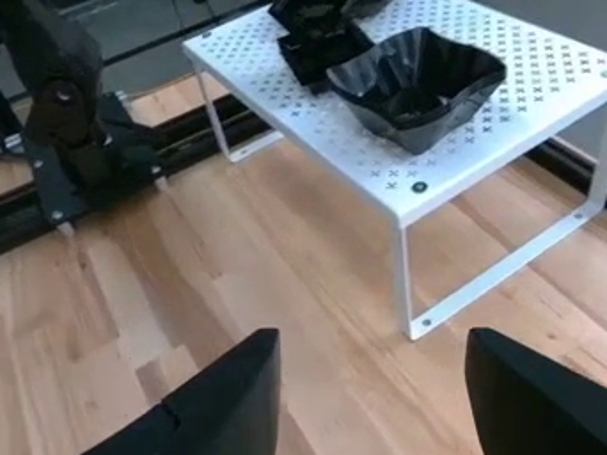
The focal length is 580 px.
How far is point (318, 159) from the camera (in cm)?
39.4
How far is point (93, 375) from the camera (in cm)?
46.0
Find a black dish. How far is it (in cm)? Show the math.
Location: (419, 82)
Endpoints: (360, 122), (467, 45)
Apparent size = sqrt((467 - 360)^2 + (122 - 45)^2) = 132 px
Actual size ≈ 8.9 cm
Depth = focal length * actual size / apparent size = 580 * 8.9 / 132 = 39.1 cm
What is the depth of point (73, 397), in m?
0.448
